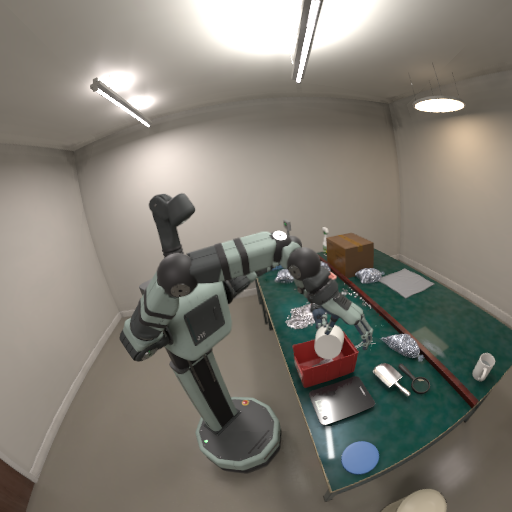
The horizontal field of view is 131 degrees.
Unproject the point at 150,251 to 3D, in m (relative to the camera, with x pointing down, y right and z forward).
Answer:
(-0.060, -1.406, 2.754)

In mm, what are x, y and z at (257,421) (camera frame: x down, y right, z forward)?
(999, 9, 1093)

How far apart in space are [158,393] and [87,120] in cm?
275.1

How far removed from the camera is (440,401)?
1.659 feet

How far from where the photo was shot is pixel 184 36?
85.9 centimetres

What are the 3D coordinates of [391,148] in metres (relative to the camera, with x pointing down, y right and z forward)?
(-1.649, 2.079, 2.715)

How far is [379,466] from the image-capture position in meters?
0.39

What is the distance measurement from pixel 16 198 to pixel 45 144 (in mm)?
775

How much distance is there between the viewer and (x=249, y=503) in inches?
27.71

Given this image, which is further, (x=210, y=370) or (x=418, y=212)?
(x=418, y=212)

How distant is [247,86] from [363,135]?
1.78 meters

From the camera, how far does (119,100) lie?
121.2 cm

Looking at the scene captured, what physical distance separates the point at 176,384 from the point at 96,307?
1.64 meters

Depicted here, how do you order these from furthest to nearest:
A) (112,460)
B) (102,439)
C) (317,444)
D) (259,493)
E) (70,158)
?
1. (70,158)
2. (102,439)
3. (112,460)
4. (259,493)
5. (317,444)

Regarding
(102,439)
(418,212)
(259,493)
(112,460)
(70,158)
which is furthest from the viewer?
(418,212)

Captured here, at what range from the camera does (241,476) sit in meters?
0.89

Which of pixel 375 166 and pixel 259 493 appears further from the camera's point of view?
pixel 375 166

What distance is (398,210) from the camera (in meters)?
3.05

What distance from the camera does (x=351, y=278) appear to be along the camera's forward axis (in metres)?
1.57

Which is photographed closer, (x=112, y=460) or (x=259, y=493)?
(x=259, y=493)

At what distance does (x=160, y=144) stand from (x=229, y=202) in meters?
1.17

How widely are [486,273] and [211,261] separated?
2.96 metres

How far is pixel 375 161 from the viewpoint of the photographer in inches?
108.52
